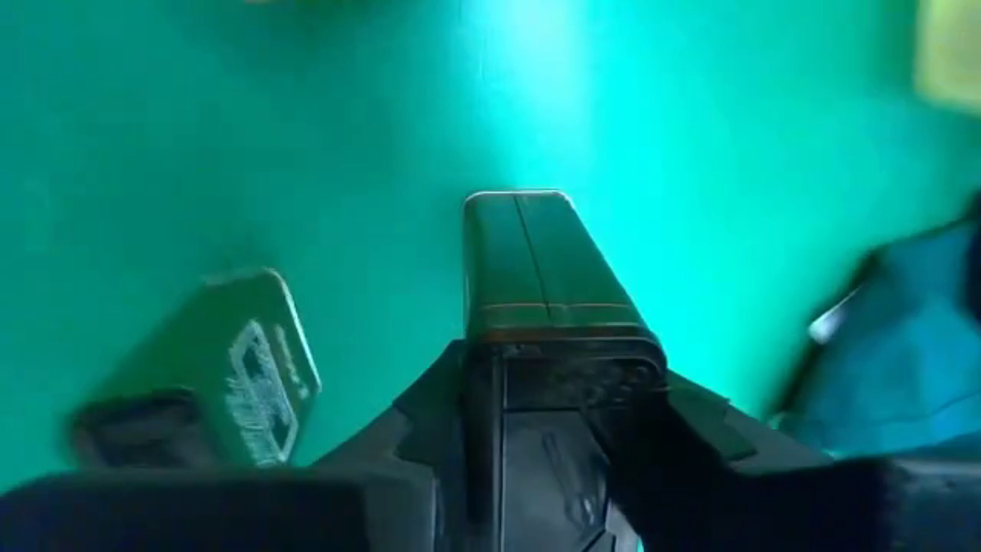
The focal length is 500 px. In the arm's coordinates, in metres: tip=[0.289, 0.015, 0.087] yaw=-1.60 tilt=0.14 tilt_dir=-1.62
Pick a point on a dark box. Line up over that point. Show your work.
Dark box: pixel (529, 269)
Spot straight below the gripper: (541, 363)
Offset right in the picture: about -0.003 m
Offset up in the picture: about 0.022 m
Picture right, in the arm's axes = (cos(yaw), sin(yaw)) = (cos(-1.60), sin(-1.60)) = (-0.029, -1.000)
Picture up, in the arm's axes = (-sin(yaw), cos(yaw)) = (1.000, -0.029)
Move = offset right * picture right + offset up * picture up = -0.003 * (-0.029, -1.000) + 0.022 * (1.000, -0.029) = (0.022, 0.002) m
New position = tip + move = (0.289, 0.015) + (0.022, 0.002) = (0.311, 0.017) m
Length of the move = sqrt(0.022^2 + 0.002^2) = 0.022 m
Lined up already (within 0.02 m)? 0.022 >= 0.02, so no
